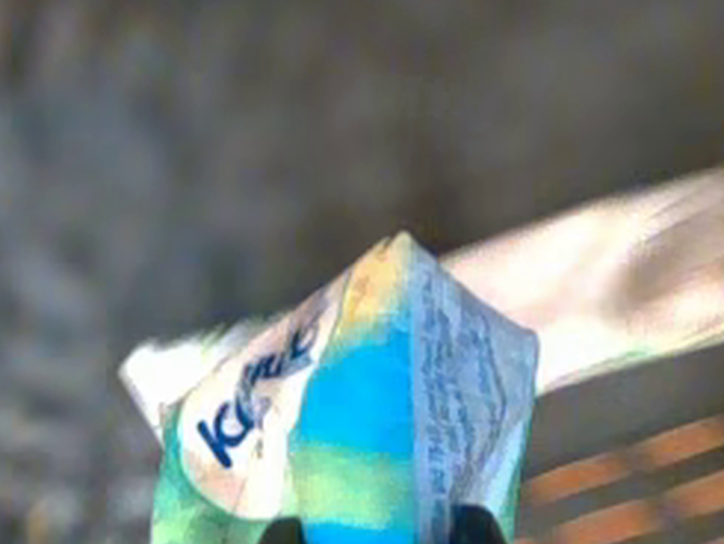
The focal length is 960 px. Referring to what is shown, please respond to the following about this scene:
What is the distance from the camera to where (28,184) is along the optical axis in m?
0.267

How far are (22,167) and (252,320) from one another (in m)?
0.077

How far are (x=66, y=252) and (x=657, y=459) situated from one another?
0.607 feet

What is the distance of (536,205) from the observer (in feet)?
0.931

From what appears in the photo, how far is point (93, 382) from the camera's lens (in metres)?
0.288

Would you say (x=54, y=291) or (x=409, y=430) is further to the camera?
(x=54, y=291)

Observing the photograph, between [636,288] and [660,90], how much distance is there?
2.45 inches

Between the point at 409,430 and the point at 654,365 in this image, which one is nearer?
the point at 409,430

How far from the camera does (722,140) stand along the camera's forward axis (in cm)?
28.4

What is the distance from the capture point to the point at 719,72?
27.8cm

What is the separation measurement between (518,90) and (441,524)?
0.668 ft

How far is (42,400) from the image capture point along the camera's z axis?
0.944 feet

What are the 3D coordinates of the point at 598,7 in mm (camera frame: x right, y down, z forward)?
(67, -75, 268)

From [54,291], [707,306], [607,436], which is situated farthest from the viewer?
[607,436]

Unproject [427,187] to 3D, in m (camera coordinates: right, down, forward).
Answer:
(0.019, -0.025, 0.279)

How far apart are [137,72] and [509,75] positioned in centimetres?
10.4

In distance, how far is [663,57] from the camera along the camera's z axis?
27.5 centimetres

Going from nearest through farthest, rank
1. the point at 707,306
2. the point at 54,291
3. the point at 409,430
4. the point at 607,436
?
the point at 409,430 → the point at 707,306 → the point at 54,291 → the point at 607,436

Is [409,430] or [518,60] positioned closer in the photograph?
[409,430]

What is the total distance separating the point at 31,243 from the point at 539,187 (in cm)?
14.7

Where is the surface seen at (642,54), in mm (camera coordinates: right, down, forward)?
(82, -63, 274)

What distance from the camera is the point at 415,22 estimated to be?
26.4 cm

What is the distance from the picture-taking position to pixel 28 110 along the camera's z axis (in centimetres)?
26.0
